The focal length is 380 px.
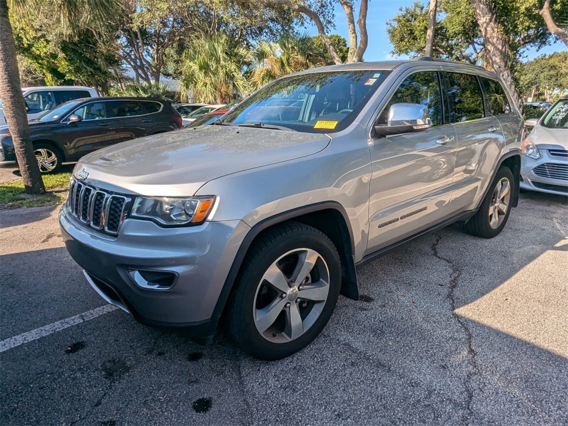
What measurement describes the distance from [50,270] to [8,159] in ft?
17.9

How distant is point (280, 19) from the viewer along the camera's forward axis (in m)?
18.5

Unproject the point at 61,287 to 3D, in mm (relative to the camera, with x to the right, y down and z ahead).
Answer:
(-1936, 645, 3348)

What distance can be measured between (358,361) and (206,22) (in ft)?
65.9

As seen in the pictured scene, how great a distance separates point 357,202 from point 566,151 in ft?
16.7

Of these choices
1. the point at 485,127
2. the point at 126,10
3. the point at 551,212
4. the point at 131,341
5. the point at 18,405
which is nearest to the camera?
the point at 18,405

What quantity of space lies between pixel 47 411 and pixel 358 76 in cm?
306

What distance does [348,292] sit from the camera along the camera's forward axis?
2.77 m

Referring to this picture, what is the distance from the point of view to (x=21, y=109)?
597 centimetres

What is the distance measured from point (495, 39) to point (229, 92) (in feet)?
31.1

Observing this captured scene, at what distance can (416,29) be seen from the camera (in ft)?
66.0

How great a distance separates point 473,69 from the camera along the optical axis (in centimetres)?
405

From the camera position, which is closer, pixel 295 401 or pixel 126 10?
pixel 295 401

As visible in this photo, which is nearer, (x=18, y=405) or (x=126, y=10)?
(x=18, y=405)

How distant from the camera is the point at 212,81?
15.5m

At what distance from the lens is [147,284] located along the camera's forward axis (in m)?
2.00

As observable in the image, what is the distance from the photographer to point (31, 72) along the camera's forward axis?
27094 millimetres

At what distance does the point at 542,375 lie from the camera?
7.69 ft

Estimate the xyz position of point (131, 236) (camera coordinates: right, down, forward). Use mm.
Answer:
(-794, 120, 1995)

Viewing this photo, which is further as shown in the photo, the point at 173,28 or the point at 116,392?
the point at 173,28

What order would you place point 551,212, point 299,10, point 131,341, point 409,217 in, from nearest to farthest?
point 131,341, point 409,217, point 551,212, point 299,10

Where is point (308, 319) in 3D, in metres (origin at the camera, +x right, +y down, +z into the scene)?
(0.16, 0.71, 2.55)

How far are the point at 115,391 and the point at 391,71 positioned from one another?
2923 millimetres
